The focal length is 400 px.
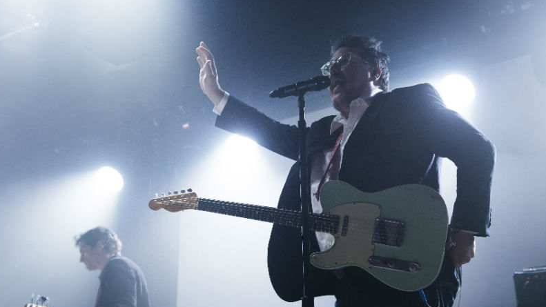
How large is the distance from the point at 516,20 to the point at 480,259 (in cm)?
284

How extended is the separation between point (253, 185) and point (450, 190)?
9.96ft

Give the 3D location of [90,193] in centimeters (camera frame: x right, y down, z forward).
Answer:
(-311, 69, 699)

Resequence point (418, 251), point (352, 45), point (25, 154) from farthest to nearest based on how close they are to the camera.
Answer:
point (25, 154), point (352, 45), point (418, 251)

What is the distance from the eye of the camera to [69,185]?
686 cm

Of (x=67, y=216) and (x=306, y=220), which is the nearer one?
(x=306, y=220)

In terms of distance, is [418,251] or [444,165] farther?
[444,165]

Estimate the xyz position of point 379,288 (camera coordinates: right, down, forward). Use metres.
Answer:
(0.45, 0.57, 1.67)

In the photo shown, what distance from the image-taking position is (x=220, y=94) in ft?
8.12

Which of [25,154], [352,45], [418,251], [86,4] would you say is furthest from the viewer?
[25,154]

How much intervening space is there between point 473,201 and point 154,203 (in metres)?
1.73

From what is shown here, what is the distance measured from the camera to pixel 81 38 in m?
5.23

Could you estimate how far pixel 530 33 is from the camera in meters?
4.69

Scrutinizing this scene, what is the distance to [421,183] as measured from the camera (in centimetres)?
182

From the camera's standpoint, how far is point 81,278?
22.3ft

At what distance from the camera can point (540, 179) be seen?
4713 mm

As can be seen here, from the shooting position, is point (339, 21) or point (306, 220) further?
point (339, 21)

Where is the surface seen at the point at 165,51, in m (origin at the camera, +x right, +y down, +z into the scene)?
(-1.42, -1.35, 5.38)

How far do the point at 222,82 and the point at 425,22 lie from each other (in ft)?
9.38

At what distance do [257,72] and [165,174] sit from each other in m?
2.64

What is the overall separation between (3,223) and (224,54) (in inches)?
169

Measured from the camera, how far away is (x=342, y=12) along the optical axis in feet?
14.8

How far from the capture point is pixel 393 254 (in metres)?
1.66
